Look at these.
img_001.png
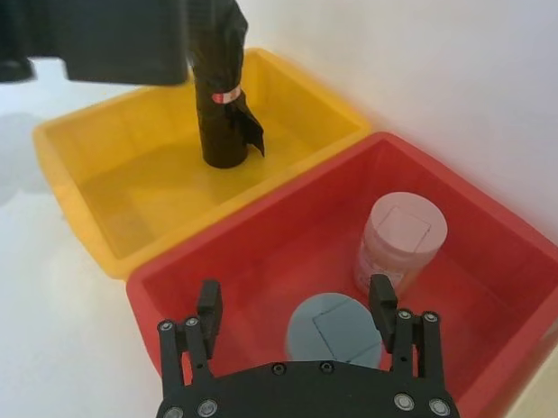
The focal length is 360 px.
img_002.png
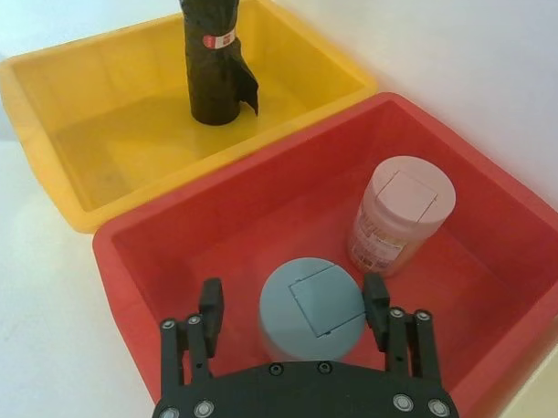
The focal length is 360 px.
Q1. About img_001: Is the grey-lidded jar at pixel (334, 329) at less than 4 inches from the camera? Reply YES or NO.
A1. NO

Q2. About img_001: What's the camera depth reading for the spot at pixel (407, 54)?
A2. In camera coordinates, the spot at pixel (407, 54) has a depth of 11.0 inches.

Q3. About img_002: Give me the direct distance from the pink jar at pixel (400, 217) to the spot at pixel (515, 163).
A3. The straight-line distance between the pink jar at pixel (400, 217) and the spot at pixel (515, 163) is 4.8 inches.

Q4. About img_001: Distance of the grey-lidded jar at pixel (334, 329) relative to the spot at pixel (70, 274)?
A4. The straight-line distance between the spot at pixel (70, 274) and the grey-lidded jar at pixel (334, 329) is 9.1 inches.

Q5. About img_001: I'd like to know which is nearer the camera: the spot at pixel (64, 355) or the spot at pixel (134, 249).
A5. Checking the spot at pixel (64, 355) against the spot at pixel (134, 249), the one with less depth is the spot at pixel (64, 355).

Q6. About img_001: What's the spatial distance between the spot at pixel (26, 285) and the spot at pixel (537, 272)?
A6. The real-world distance between the spot at pixel (26, 285) and the spot at pixel (537, 272) is approximately 15.4 inches.

